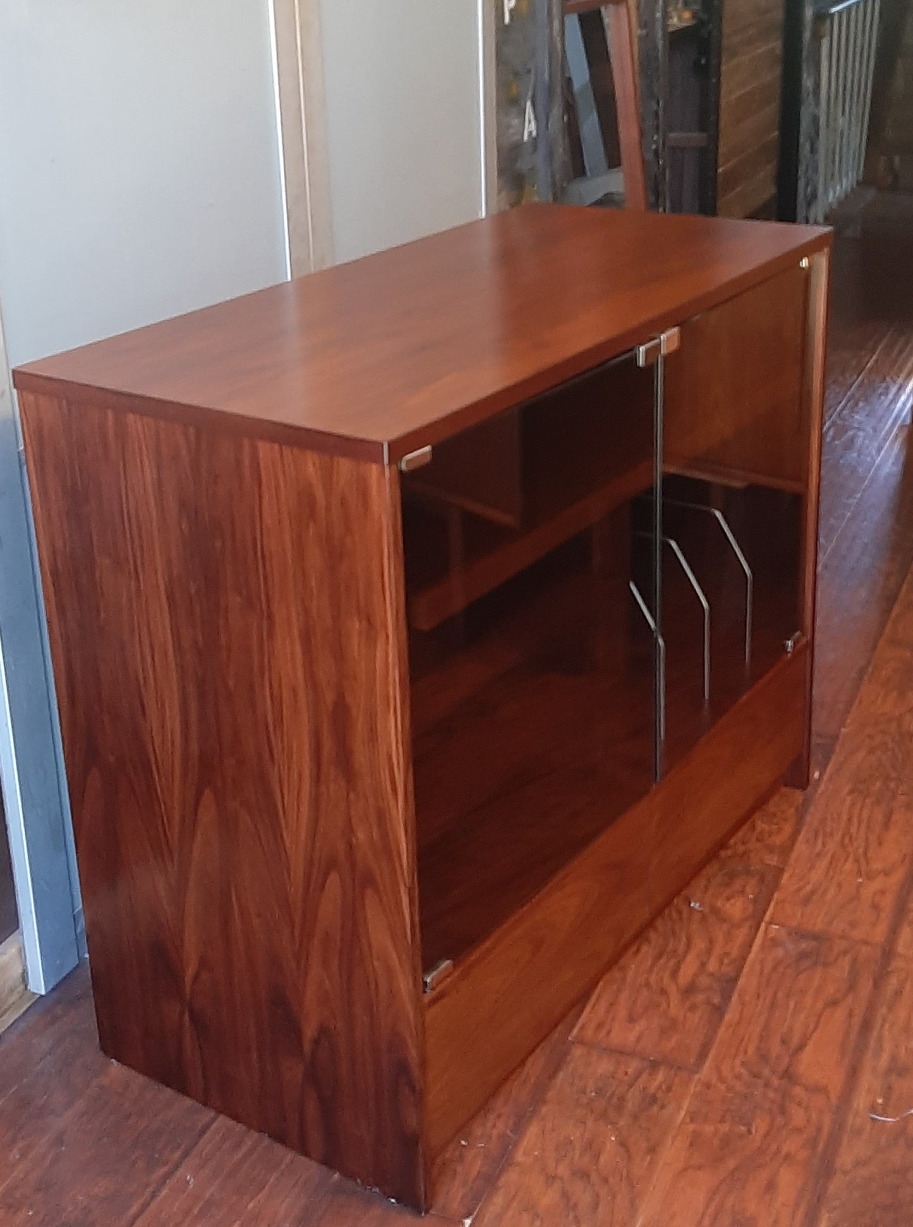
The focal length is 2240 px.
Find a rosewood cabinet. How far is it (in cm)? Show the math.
Location: (421, 648)
Edges: (200, 1097), (642, 221)
Span in the image = √((642 - 200)² + (1097 - 221)²) = 981 px
True span ≈ 93.2 cm
Depth = focal length × true span / span in the image = 2240 × 93.2 / 981 = 212.8 cm
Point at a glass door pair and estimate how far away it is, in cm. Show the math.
Location: (593, 605)
Edges: (426, 968), (755, 291)
Span in the image = √((755 - 426)² + (968 - 291)²) = 753 px
True span ≈ 74.9 cm
Depth = focal length × true span / span in the image = 2240 × 74.9 / 753 = 222.8 cm
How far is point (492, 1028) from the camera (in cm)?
218.6
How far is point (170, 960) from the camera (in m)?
2.21
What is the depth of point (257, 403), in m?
1.94
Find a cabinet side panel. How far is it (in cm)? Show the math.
Location: (237, 775)
Edges: (169, 426), (317, 1156)
Span in the image = √((317 - 169)² + (1156 - 426)²) = 745 px
True span ≈ 68.4 cm
Depth = focal length × true span / span in the image = 2240 × 68.4 / 745 = 205.7 cm
